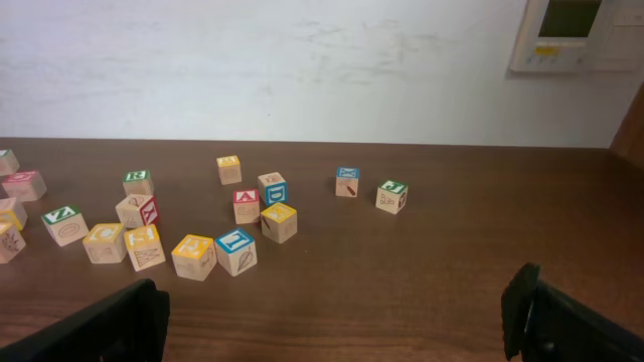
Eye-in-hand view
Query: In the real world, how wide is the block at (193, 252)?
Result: 0.042 m
